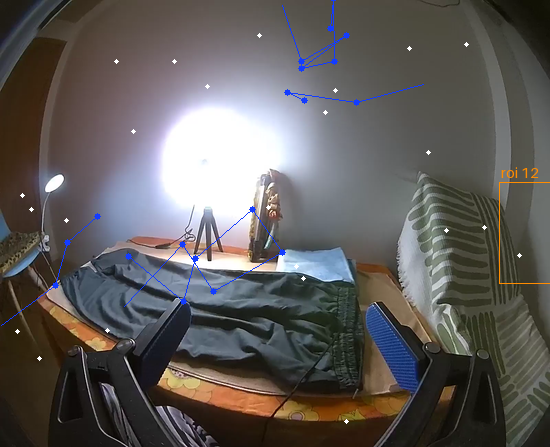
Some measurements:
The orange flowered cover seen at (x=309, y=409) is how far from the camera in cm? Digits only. 25.2
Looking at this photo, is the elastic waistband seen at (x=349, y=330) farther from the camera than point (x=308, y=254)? no
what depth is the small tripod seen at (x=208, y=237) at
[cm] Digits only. 72.8
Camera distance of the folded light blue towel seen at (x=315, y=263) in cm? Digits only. 68.5
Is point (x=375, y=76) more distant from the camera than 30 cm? yes
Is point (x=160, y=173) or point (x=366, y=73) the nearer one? point (x=366, y=73)
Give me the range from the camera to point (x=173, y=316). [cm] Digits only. 9.2
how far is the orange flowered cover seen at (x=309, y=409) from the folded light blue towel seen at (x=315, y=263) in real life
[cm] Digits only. 47.8
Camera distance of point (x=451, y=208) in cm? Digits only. 56.3
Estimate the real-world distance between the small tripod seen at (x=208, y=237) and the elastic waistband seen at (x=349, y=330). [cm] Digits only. 54.9
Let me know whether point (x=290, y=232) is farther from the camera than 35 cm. yes
